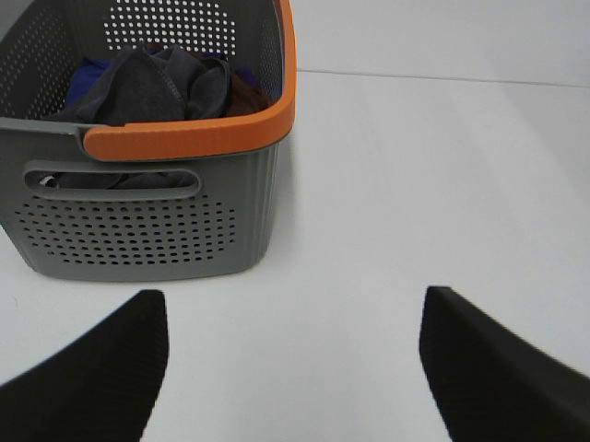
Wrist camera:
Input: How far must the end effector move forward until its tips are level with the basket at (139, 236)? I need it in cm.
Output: Roughly 24.3cm ahead of the tips.
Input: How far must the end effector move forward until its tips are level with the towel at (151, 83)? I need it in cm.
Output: Roughly 35.5cm ahead of the tips.
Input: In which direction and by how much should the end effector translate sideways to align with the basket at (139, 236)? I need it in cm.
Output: Should be 12.4cm left.
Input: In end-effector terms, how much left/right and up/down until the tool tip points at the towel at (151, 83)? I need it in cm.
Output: 13.2cm left and 2.2cm up should do it.
